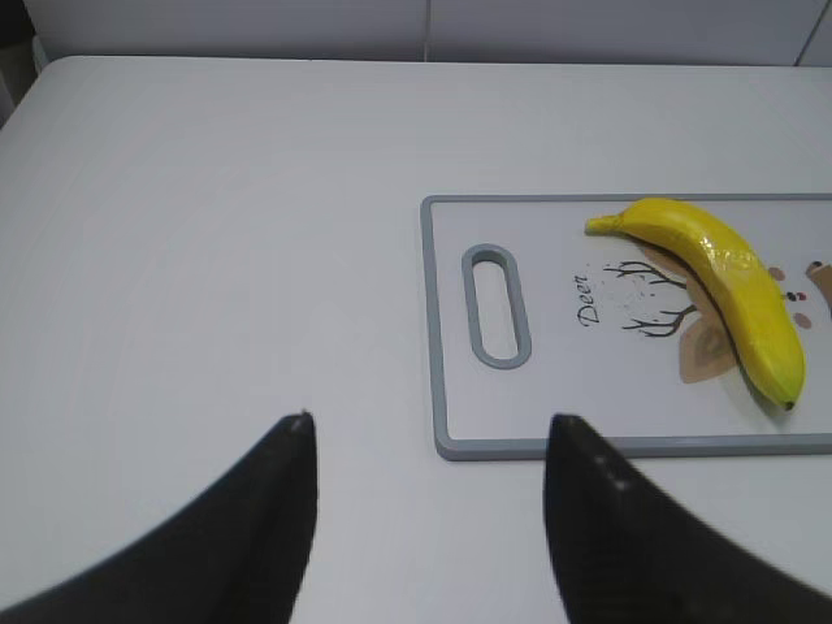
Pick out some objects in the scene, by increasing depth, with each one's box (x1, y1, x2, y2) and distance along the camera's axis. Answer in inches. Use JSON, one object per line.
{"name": "yellow banana", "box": [585, 198, 805, 410], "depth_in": 16.0}
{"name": "white cutting board", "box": [422, 196, 832, 459], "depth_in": 16.7}

